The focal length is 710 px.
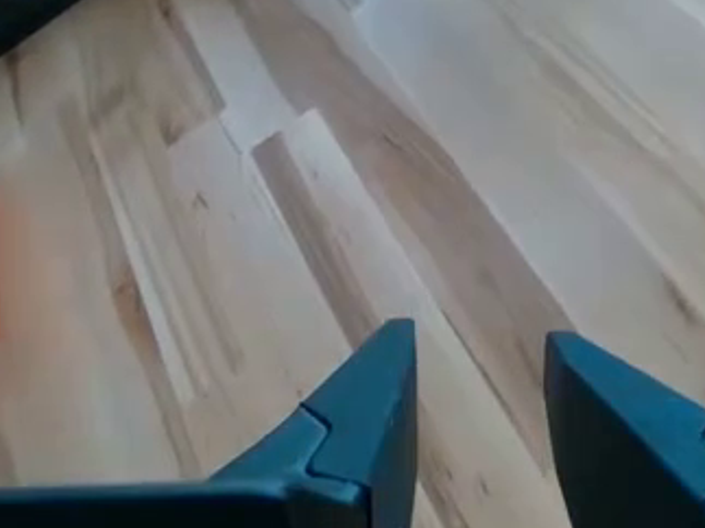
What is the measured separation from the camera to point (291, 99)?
40.5cm

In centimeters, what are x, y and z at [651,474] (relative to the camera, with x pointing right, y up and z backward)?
(2.9, -2.0, -6.7)

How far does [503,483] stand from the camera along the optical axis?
0.909 feet

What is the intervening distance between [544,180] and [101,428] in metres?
0.25

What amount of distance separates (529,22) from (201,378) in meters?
0.24

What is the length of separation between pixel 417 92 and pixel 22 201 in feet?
0.86

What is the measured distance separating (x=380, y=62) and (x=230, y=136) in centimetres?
9.7

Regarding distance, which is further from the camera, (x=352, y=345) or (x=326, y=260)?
(x=326, y=260)

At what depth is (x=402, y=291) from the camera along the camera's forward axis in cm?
32.8

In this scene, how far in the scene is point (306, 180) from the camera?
377 millimetres

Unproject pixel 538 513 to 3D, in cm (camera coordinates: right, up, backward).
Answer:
(7.1, -9.5, -26.7)

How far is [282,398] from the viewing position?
1.092ft

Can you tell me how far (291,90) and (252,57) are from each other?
0.143 feet

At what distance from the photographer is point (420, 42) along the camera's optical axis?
1.259 feet

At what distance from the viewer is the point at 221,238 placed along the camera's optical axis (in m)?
0.39

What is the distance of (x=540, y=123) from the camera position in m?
0.33

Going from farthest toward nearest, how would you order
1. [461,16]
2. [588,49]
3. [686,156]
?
[461,16] → [588,49] → [686,156]

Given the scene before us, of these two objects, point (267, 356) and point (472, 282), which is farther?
point (267, 356)

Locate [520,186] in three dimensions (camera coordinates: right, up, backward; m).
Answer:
(0.079, 0.036, -0.324)

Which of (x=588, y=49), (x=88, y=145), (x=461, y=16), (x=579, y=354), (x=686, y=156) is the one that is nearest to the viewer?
(x=579, y=354)

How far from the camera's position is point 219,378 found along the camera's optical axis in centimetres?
35.1

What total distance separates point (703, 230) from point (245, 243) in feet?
0.73

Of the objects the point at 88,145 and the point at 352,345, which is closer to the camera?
the point at 352,345
